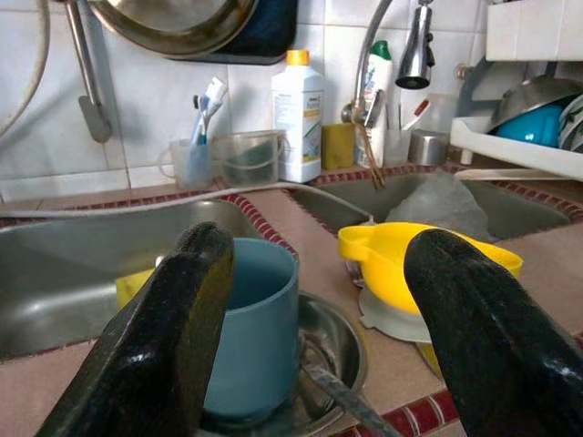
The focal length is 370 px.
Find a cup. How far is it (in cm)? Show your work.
Position in the image: (193, 167)
Endpoints: (184, 139), (184, 188)
Size in pixels = 188 − 139 = 49 px
True size ≈ 8.5 cm
Distance from the camera = focal length × true size ÷ size in pixels = 370 × 8.5 ÷ 49 = 64.2 cm
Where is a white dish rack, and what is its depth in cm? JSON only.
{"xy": [470, 137], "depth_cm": 75.9}
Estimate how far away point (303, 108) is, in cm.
62.8
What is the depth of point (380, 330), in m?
0.31
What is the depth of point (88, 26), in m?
0.55
